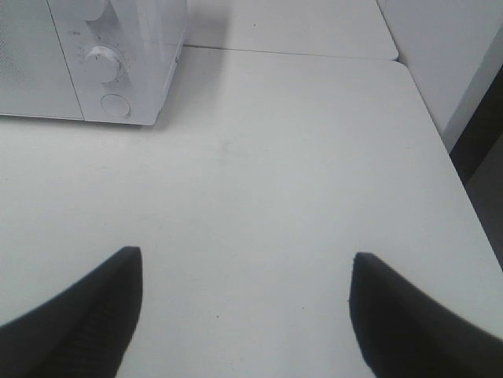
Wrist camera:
Are my fingertips within 80 cm of the microwave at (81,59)? yes
